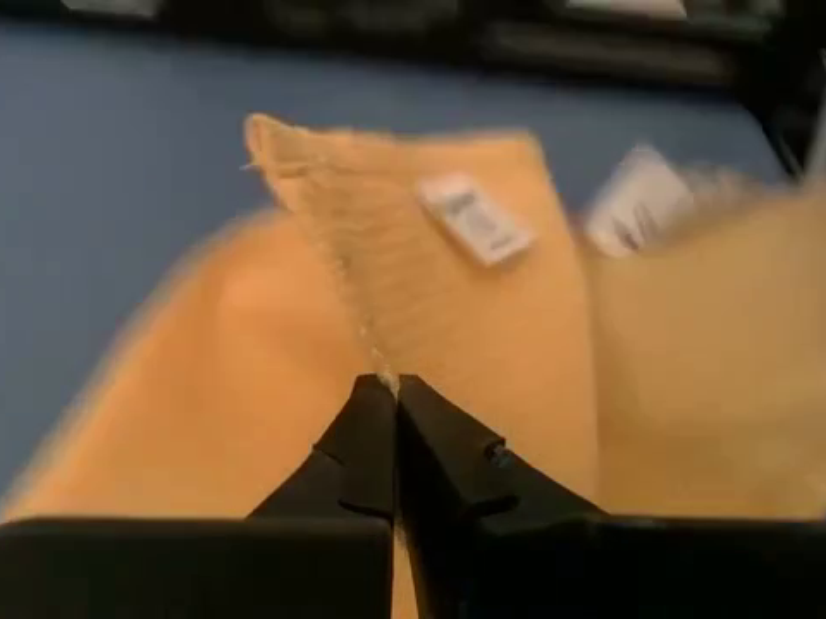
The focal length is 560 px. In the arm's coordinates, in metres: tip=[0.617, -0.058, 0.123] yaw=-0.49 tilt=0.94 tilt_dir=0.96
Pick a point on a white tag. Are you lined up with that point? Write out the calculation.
White tag: pixel (647, 198)
Where the gripper would land if it went straight down: (320, 537)
Gap right in the picture ≈ 0.181 m
Gap up in the picture ≈ 0.184 m
Picture right, in the arm's axes = (cos(yaw), sin(yaw)) = (cos(-0.49), sin(-0.49)) = (0.882, -0.471)
Picture up, in the arm's axes = (-sin(yaw), cos(yaw)) = (0.471, 0.882)
Move = gap right × picture right + gap up × picture up = 0.181 × (0.882, -0.471) + 0.184 × (0.471, 0.882) = (0.246, 0.077) m
Target = tip + move = (0.617, -0.058) + (0.246, 0.077) = (0.863, 0.019) m
Distance to move = √(0.246² + 0.077²) = 0.258 m
Lined up (within 0.02 m)? 0.258 ≥ 0.02, so no
